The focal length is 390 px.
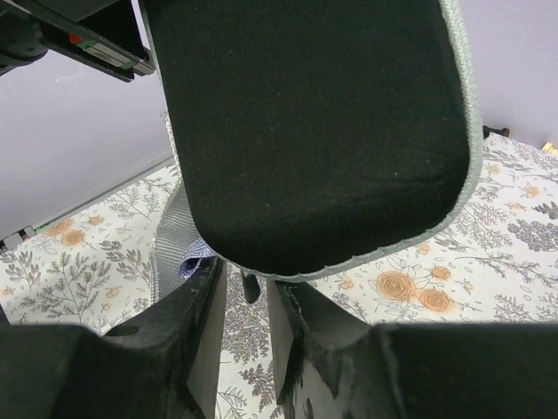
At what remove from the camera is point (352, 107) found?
0.304 ft

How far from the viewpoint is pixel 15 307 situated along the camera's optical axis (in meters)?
0.41

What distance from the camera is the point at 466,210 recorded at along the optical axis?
0.51 meters

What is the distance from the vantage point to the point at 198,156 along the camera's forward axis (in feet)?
0.34

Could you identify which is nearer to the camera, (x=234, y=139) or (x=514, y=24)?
(x=234, y=139)

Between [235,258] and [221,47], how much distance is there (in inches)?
2.21

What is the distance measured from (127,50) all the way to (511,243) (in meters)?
0.48

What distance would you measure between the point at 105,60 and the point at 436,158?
12.3cm

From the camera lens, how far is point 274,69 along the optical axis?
9.8 centimetres

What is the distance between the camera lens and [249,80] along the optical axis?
99 millimetres

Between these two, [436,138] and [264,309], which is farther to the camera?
[264,309]

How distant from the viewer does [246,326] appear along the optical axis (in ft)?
1.28

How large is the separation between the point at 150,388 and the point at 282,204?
53 mm

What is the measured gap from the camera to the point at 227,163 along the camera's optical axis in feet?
0.32

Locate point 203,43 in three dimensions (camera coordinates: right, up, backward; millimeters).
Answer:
(-21, 45, -103)

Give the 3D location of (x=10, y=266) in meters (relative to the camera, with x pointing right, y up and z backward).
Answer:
(-0.335, -0.071, -0.449)

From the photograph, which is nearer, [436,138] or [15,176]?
[436,138]

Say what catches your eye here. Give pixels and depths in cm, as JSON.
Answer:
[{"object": "case", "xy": [312, 128], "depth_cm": 9.4}]
